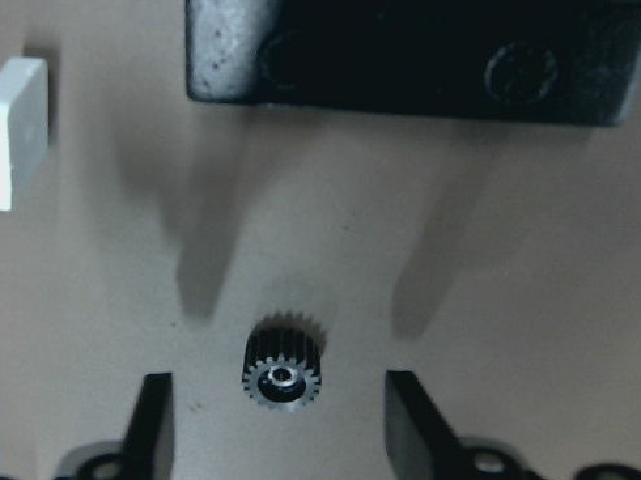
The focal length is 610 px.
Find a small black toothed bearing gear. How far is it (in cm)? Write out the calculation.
Pixel: (281, 370)
Edge pixels: (281, 327), (281, 408)
Size in pixels = 408 − 327 = 81 px
Real size ≈ 2.2 cm
Distance = focal length × real size / size in pixels = 610 × 2.2 / 81 = 16.6 cm
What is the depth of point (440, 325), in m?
0.165
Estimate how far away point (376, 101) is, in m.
0.125
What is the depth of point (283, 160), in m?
0.146
